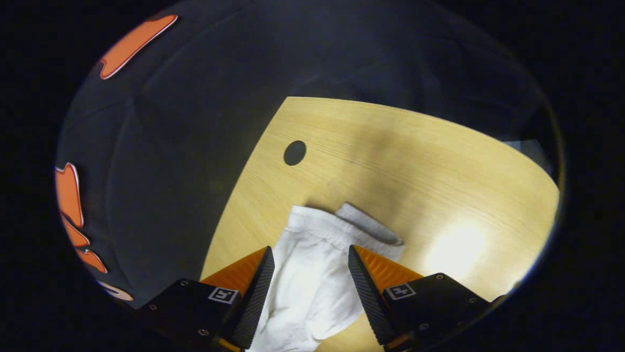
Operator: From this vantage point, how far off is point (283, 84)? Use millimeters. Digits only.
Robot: 409
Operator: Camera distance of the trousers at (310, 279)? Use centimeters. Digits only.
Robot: 24.7
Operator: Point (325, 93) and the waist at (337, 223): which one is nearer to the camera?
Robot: waist at (337, 223)
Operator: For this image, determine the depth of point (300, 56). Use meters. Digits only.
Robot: 0.375
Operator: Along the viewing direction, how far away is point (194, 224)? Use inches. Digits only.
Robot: 16.2
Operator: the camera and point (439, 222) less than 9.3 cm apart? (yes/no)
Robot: No.
